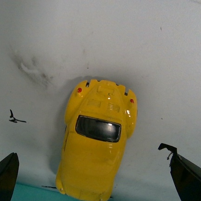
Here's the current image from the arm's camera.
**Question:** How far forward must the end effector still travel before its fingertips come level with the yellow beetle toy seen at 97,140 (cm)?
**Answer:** Approximately 0.8 cm

